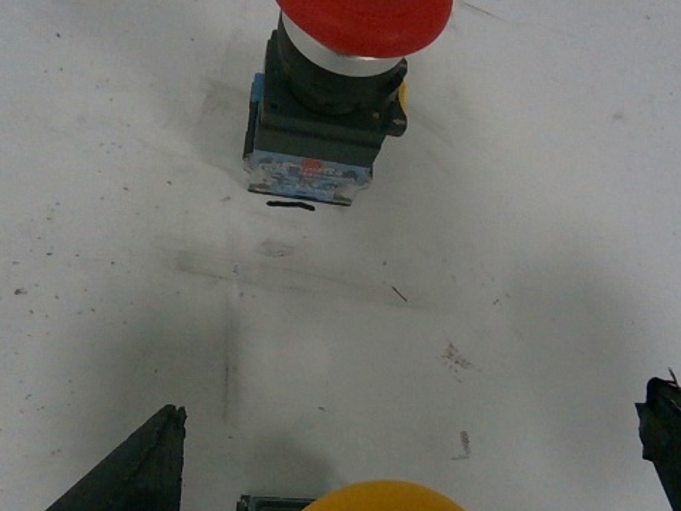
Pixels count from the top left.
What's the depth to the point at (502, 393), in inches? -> 6.7 in.
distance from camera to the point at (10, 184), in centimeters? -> 16.0 cm.
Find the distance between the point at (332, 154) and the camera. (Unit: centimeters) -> 15.3 cm.
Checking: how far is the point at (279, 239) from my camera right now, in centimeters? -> 17.3 cm.
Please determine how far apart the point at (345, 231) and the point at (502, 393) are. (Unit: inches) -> 2.7 in.
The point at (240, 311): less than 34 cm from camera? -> Yes.
